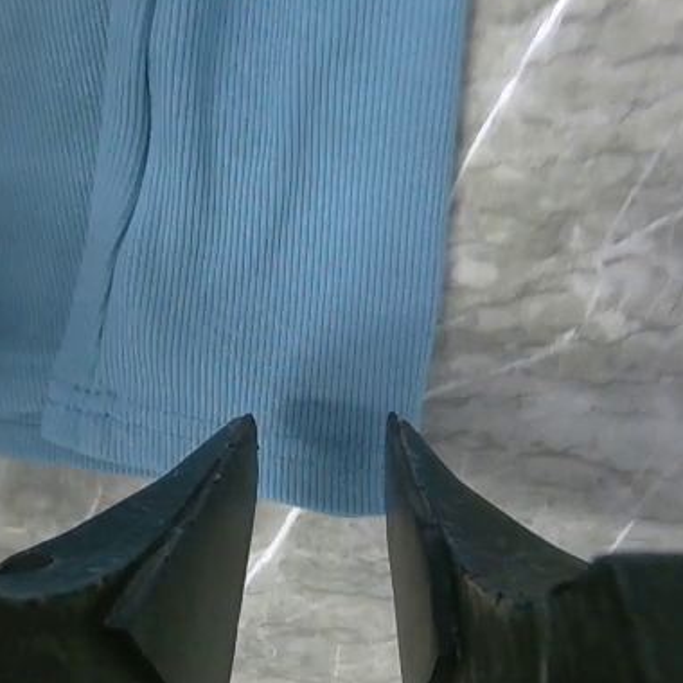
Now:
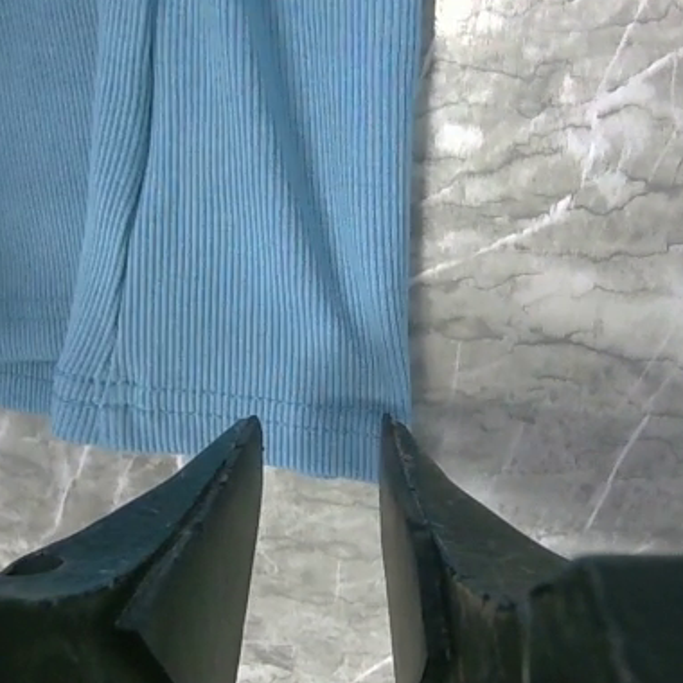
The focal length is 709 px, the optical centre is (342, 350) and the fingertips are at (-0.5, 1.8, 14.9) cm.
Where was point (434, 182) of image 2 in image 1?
[449, 310]
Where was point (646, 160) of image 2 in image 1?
[643, 303]
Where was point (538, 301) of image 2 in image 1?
[541, 418]
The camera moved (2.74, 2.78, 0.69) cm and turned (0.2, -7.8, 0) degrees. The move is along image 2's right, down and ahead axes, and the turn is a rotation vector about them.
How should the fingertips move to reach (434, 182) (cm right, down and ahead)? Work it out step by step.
Match in image 1: (449, 310)
Lens distortion: small
Corrected for the turn = (449, 310) rotated by (-0.2, 7.8, 0) degrees = (550, 311)
Disparity in y = 311 − 182 = 129 px
Pixels from centre = 311 − 350 = -39 px
Depth = (focal length × move down − pixels from centre × move ahead) ÷ disparity = (709 × 2.78 − (-39) × 0.69) ÷ 129 = (1971.02 − (-26.91)) ÷ 129 = 1997.93 ÷ 129 = 15.5 cm
Right of the camera = (x − centre x) × depth ÷ focal length = (434 − 342) × 15.5 ÷ 709 = 2.0 cm
Down from the camera = (y − centre y) × depth ÷ focal length = (182 − 350) × 15.5 ÷ 709 = -3.7 cm
From the fingertips = (right, down, depth) − fingertips = (2.0, -3.7, 15.5) − (-0.5, 1.8, 14.9) = (2.5, -5.5, 0.6) cm
If I closed now, would that point be between the fingertips? no
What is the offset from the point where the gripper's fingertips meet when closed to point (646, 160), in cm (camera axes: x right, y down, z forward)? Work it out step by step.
Match in image 1: (643, 303)
Lens distortion: small
Corrected for the turn = (643, 303) rotated by (-0.2, 7.8, 0) degrees = (765, 302)
Disparity in y = 302 − 160 = 142 px
Pixels from centre = 302 − 350 = -48 px
Depth = (focal length × move down − pixels from centre × move ahead) ÷ disparity = (709 × 2.78 − (-48) × 0.69) ÷ 142 = (1971.02 − (-33.12)) ÷ 142 = 2004.14 ÷ 142 = 14.1 cm
Right of the camera = (x − centre x) × depth ÷ focal length = (646 − 342) × 14.1 ÷ 709 = 6.0 cm
Down from the camera = (y − centre y) × depth ÷ focal length = (160 − 350) × 14.1 ÷ 709 = -3.8 cm
From the fingertips = (right, down, depth) − fingertips = (6.0, -3.8, 14.1) − (-0.5, 1.8, 14.9) = (6.5, -5.6, -0.8) cm
If I closed now, would that point be between the fingertips? no
